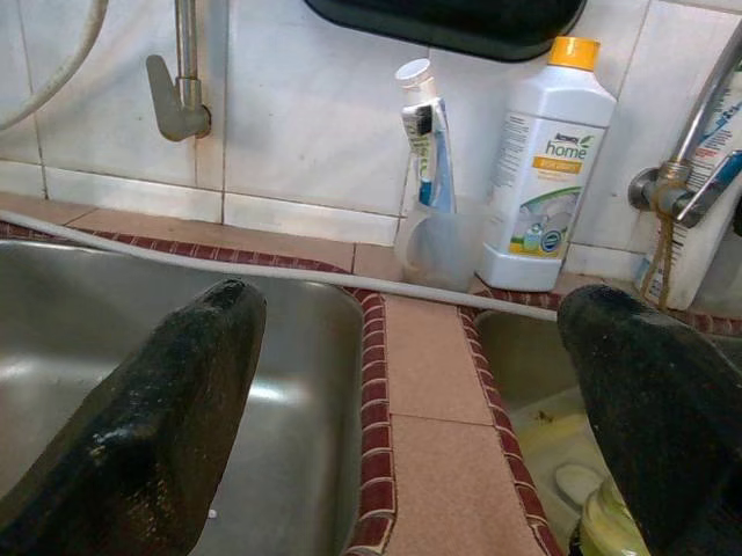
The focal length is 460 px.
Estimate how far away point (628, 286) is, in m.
0.521
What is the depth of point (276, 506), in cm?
38.9
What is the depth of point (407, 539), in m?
0.203
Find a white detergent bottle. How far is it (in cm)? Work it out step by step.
Position in the image: (560, 109)
Edge pixels: (500, 287), (583, 38)
Size in pixels = sqrt((583 - 500)**2 + (287 - 38)**2) = 262 px
Actual size ~ 23.1 cm
Depth = focal length * actual size / size in pixels = 460 * 23.1 / 262 = 40.6 cm
